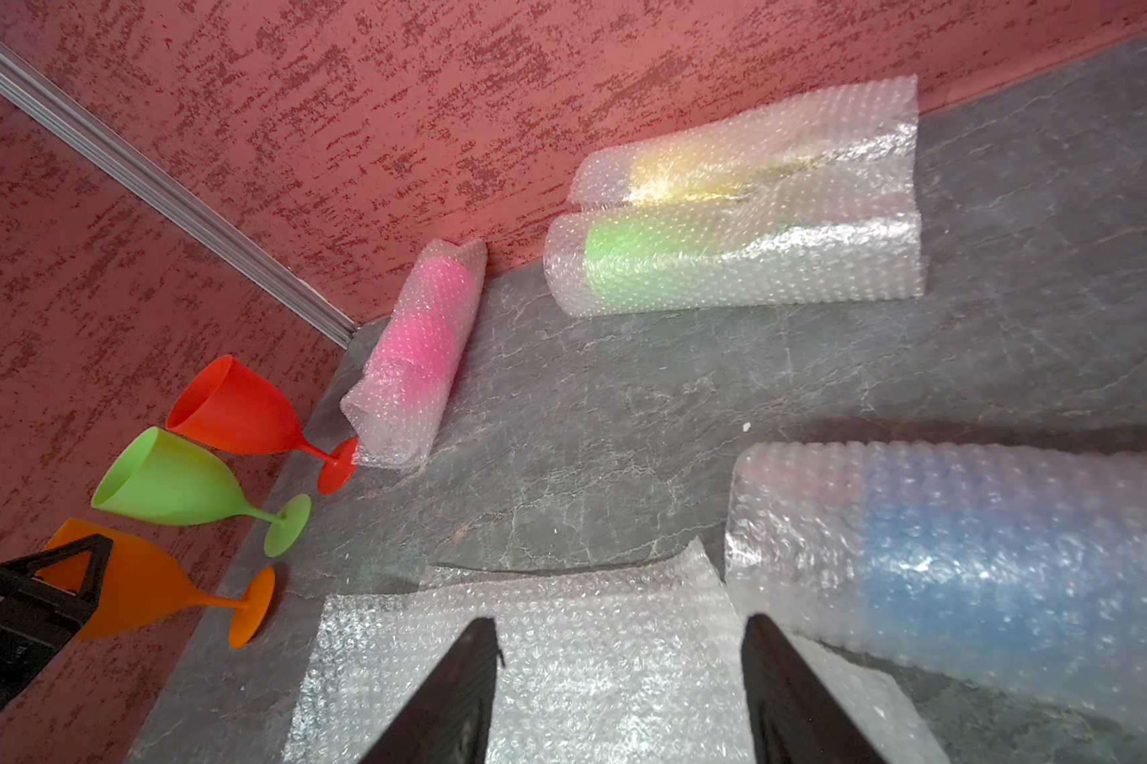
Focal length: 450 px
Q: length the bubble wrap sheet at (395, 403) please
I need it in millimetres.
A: 283 mm.
